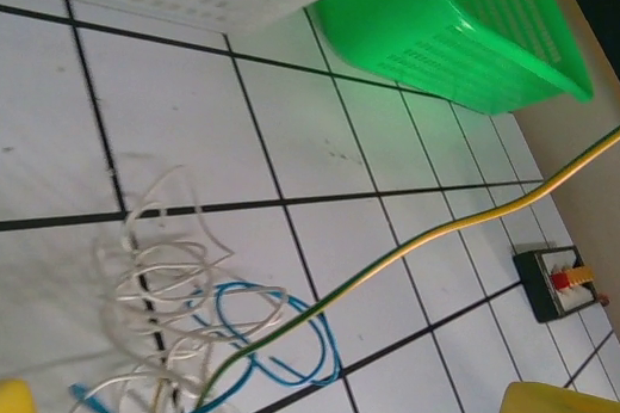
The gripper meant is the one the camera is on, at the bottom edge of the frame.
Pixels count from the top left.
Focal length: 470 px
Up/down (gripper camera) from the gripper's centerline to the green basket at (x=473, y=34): Up
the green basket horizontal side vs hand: Right
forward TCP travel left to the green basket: 26.7 centimetres
